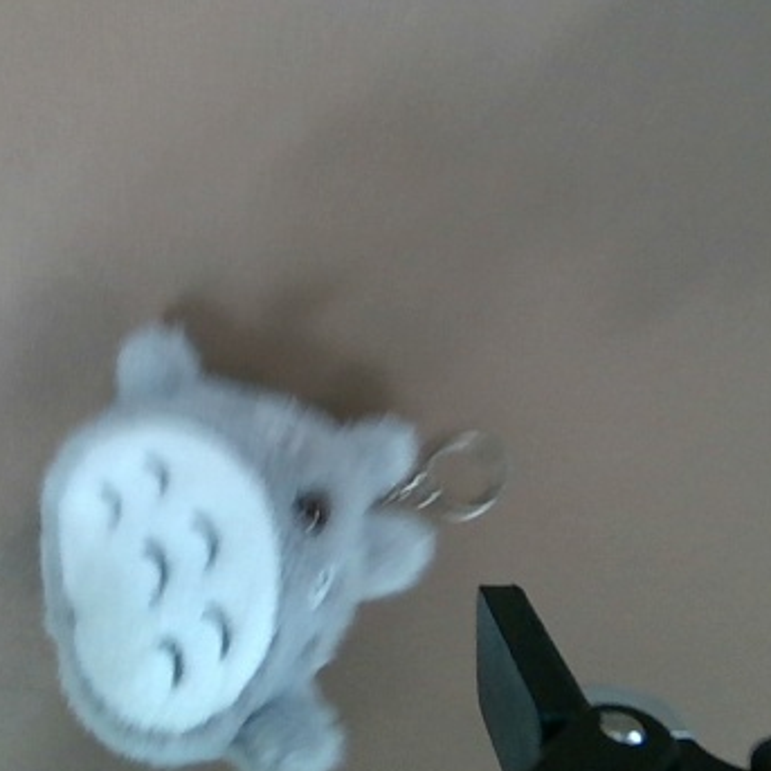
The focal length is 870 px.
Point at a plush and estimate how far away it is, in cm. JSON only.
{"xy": [221, 524], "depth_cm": 19.4}
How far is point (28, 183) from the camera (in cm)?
25.1
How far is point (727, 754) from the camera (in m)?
0.274
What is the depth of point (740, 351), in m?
0.245
